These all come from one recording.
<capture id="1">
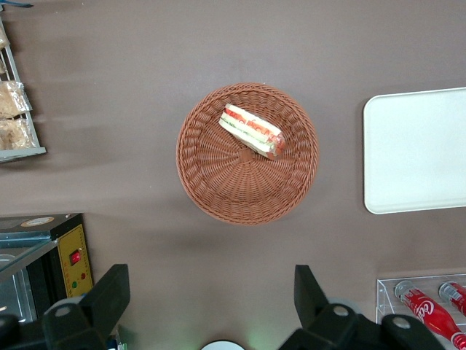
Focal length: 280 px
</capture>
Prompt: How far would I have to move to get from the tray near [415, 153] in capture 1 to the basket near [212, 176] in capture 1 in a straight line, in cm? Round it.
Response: 46

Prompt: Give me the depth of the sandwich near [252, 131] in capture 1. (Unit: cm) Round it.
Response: 52

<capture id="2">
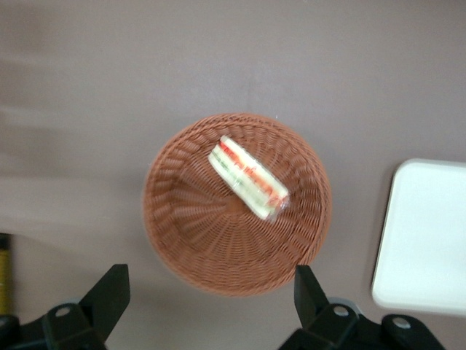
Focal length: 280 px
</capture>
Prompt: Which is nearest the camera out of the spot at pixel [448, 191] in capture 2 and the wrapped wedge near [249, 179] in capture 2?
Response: wrapped wedge near [249, 179] in capture 2

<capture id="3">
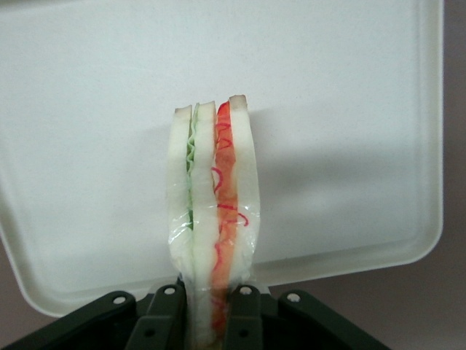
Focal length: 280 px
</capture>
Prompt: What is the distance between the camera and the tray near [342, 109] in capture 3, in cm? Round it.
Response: 23

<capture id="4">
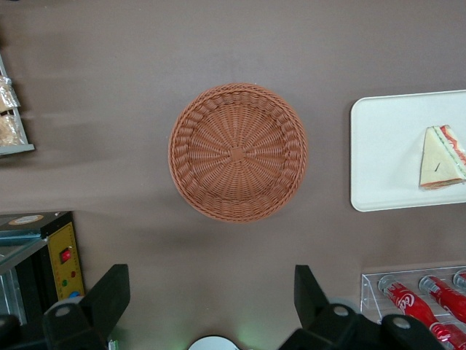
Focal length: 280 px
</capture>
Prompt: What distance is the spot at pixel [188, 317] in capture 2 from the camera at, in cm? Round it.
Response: 53

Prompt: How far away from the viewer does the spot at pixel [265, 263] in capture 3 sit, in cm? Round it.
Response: 26

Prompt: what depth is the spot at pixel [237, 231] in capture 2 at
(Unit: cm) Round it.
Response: 49

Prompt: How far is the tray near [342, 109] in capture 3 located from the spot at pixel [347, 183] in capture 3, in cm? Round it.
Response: 6

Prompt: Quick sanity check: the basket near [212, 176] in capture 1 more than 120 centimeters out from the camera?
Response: no

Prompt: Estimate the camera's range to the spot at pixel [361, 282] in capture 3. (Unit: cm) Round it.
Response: 27

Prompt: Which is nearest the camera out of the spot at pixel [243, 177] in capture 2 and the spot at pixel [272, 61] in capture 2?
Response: spot at pixel [243, 177] in capture 2

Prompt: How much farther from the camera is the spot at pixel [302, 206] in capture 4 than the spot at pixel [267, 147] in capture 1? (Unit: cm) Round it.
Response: 18

